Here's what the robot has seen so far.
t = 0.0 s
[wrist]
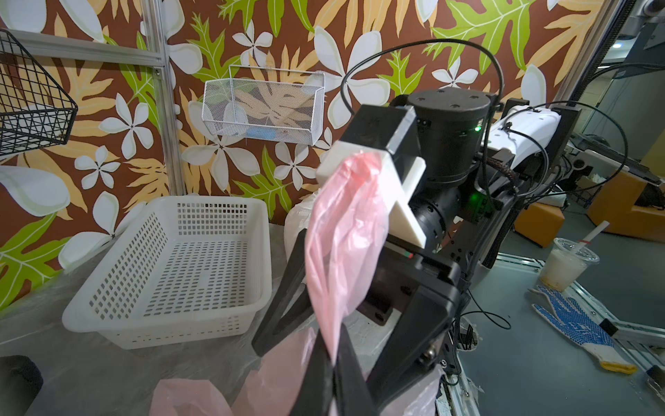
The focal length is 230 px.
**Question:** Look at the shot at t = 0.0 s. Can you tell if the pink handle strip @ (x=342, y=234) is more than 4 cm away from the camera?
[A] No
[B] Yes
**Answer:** B

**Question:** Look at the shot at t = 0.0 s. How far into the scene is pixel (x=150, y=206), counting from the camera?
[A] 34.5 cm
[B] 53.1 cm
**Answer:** B

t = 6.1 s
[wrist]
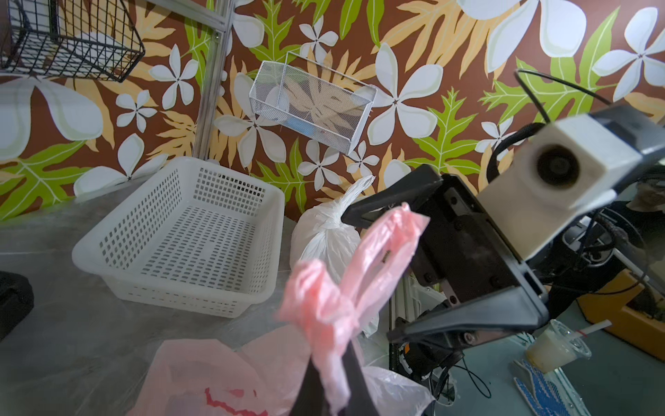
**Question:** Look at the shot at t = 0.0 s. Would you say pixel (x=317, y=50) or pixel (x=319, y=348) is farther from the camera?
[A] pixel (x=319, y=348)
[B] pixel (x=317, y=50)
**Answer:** B

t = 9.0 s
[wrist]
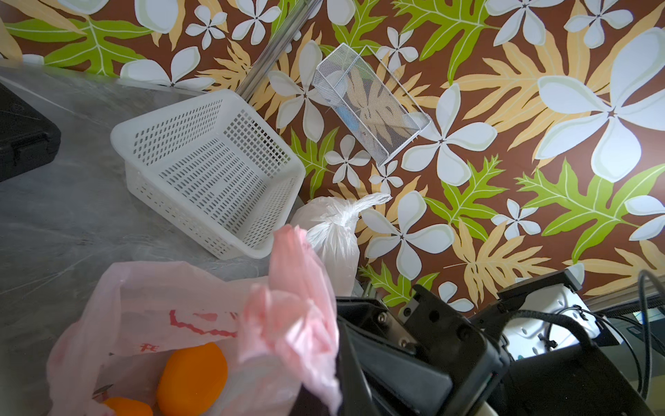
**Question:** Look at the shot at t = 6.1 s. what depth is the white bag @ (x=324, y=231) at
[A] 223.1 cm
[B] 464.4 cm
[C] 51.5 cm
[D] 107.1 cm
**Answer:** C

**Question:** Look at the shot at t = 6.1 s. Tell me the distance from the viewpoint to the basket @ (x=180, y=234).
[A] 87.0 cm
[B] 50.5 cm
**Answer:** B

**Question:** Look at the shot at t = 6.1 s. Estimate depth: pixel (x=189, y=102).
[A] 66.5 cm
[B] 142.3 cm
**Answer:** A

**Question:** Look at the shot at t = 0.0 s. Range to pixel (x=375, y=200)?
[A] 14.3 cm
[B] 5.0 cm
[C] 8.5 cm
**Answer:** C

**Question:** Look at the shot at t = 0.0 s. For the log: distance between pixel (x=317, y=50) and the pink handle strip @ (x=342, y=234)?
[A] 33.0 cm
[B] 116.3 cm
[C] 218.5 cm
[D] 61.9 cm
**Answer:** D

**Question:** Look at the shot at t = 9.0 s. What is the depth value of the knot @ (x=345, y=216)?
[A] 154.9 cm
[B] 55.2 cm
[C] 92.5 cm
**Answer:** B

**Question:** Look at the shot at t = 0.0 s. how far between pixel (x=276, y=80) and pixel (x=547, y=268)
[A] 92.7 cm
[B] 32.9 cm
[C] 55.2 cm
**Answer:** A

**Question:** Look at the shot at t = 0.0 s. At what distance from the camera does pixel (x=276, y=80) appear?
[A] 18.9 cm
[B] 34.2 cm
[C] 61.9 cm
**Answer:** C

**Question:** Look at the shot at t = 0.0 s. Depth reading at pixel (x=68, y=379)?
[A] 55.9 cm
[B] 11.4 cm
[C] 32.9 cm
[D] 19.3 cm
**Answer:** C

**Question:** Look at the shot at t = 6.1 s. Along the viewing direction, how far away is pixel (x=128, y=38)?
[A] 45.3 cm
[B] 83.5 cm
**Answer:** A

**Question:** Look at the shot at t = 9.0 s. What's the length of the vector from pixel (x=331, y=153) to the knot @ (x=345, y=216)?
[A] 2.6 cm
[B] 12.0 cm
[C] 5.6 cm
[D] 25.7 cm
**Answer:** D

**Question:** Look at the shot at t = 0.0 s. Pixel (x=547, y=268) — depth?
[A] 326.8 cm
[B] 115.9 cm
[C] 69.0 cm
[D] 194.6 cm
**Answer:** C

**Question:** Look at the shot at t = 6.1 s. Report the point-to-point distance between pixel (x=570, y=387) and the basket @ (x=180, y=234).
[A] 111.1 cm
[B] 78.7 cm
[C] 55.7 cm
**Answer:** A

